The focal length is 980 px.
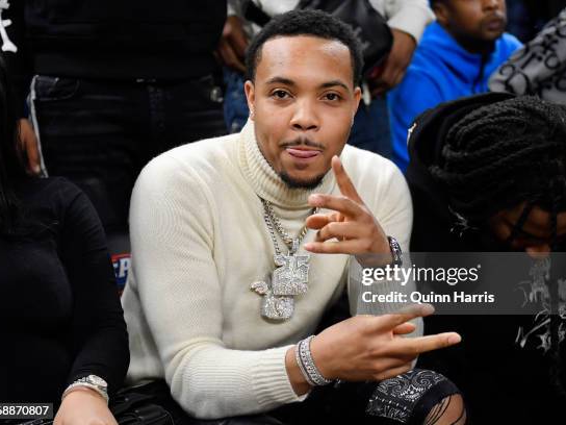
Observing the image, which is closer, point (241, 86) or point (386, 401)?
point (386, 401)

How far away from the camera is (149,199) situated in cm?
253

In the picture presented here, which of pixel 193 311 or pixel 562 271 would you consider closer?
pixel 193 311

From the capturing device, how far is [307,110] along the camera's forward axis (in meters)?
2.51

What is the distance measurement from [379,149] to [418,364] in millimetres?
993

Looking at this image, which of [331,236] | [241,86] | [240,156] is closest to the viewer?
[331,236]

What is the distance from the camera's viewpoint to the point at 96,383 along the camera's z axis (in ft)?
7.49

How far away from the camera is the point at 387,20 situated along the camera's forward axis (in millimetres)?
3678

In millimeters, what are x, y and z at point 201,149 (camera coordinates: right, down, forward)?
(-221, -170, 2657)

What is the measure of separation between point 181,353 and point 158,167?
1.63 feet

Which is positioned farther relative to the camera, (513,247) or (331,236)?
(513,247)

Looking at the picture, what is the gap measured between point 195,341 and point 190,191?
1.30 feet

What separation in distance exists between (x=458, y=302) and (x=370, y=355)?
77cm

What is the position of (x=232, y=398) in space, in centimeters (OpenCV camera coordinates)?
(-12, 44, 235)

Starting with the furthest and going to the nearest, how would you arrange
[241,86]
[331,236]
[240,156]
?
[241,86] → [240,156] → [331,236]

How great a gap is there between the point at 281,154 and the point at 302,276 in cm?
33

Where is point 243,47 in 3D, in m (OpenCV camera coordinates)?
(-0.14, -0.58, 3.48)

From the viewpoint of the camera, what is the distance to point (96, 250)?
2.44 m

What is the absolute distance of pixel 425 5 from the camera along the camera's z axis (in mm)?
3698

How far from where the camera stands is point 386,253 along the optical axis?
243 cm

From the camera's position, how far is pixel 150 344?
262 cm

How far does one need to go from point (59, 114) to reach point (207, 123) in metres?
0.47

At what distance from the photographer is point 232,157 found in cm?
267
